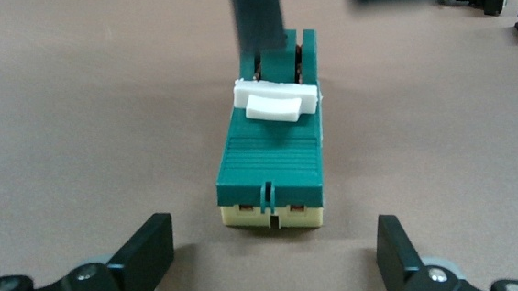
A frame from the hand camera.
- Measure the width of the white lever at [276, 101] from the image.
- 1.1 cm
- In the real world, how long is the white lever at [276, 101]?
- 2.4 cm
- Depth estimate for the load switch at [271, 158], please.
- 15.2 cm
